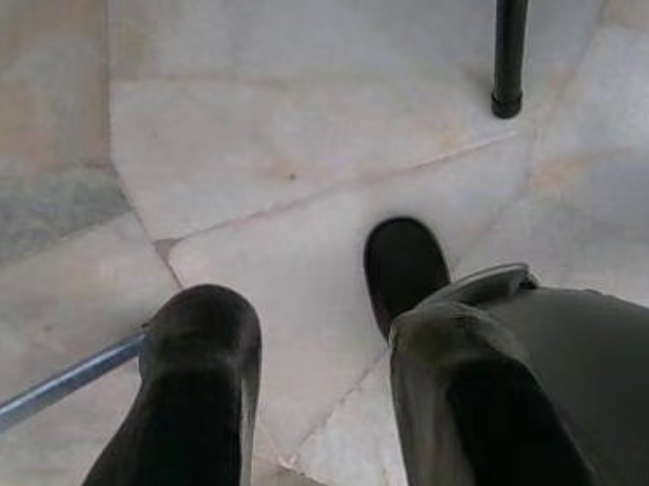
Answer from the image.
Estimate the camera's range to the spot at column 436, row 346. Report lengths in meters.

0.08 m

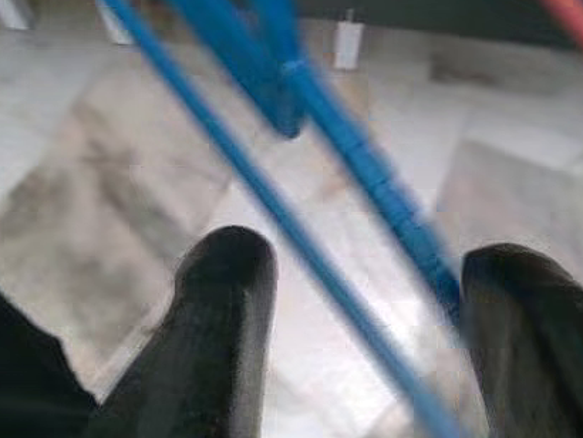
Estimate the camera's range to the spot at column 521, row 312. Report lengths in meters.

0.07 m

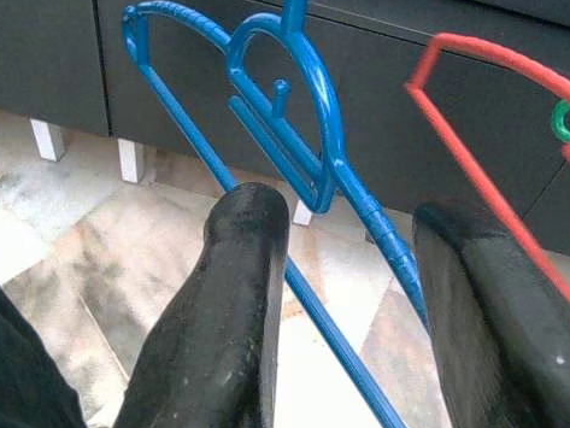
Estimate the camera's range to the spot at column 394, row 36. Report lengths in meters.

0.67 m

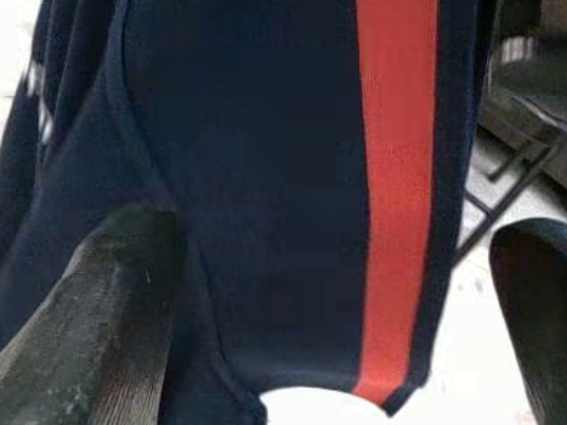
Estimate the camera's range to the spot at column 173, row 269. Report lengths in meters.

0.09 m

